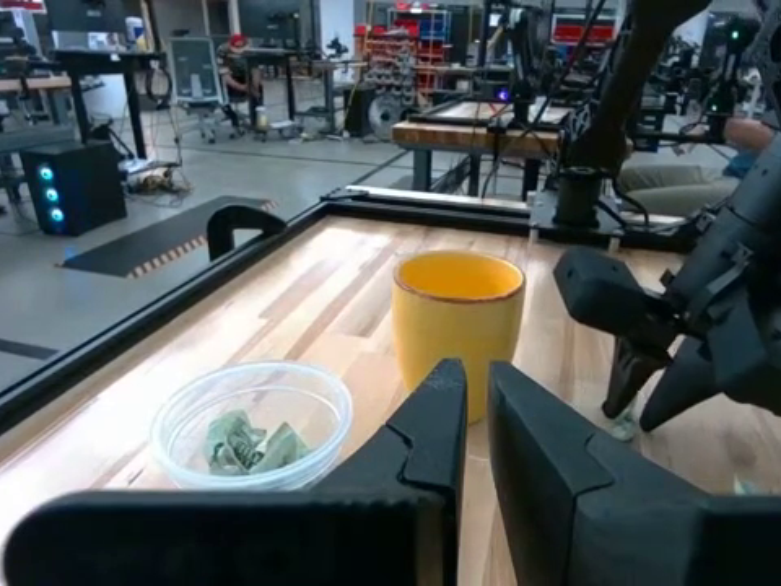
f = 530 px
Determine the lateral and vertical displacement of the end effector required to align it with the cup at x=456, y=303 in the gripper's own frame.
To center the cup at x=456, y=303 on the tool axis, the gripper moves 2 mm to the right and 53 mm down.
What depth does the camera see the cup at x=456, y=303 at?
The camera is 309 mm from the cup at x=456, y=303.
